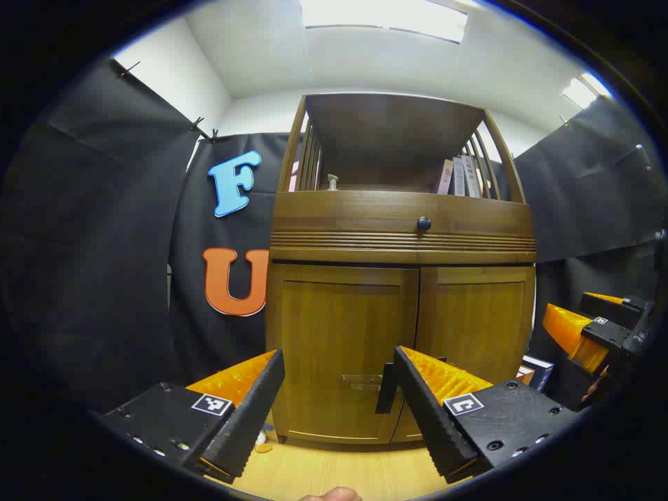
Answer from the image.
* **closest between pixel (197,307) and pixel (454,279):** pixel (454,279)
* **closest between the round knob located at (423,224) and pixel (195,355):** the round knob located at (423,224)
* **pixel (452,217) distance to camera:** 365mm
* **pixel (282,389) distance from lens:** 345mm
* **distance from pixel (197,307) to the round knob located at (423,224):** 826mm
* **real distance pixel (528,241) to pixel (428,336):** 306mm
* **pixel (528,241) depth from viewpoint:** 329mm
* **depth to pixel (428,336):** 335mm
